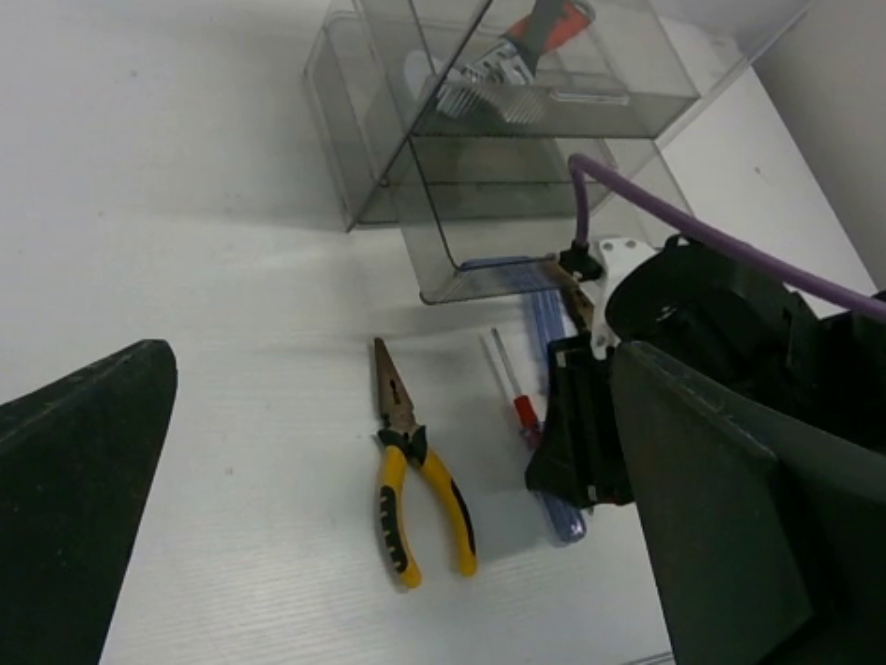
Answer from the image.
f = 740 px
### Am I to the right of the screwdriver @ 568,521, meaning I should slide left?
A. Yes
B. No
B

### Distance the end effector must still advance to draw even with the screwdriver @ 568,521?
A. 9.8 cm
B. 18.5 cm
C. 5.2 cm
A

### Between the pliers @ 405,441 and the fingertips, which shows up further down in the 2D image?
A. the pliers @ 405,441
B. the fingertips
A

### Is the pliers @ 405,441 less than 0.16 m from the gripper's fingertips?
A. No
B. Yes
A

